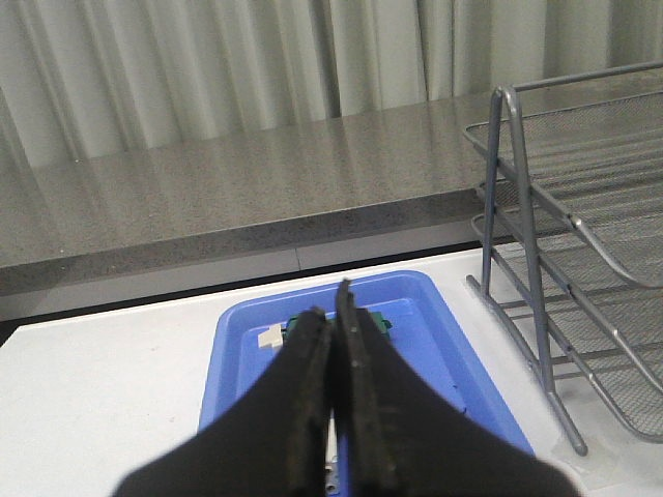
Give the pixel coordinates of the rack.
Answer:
[559,299]

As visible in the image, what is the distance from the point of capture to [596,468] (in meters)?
0.393

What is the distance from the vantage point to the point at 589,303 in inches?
14.18

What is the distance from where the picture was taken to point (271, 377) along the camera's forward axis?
8.7 cm

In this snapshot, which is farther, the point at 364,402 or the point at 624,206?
the point at 624,206

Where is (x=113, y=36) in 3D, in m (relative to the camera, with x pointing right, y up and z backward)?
(-0.479, 0.413, -1.121)

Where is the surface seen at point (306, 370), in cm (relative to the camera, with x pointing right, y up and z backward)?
(-0.5, -2.6, -9.0)

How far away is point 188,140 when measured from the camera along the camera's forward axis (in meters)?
1.248

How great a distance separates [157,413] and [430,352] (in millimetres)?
291

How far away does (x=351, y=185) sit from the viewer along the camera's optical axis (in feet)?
2.556

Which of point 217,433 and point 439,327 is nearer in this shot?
point 217,433

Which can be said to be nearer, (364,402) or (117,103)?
(364,402)

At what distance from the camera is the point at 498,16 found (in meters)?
1.219

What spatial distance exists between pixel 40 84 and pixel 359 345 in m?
1.323

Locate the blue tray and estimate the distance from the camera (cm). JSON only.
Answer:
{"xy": [436, 331], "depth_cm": 55.2}

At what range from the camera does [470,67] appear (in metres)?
1.215

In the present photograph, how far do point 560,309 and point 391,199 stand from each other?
25.7 centimetres

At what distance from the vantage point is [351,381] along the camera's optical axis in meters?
0.088

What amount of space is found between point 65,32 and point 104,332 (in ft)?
2.479
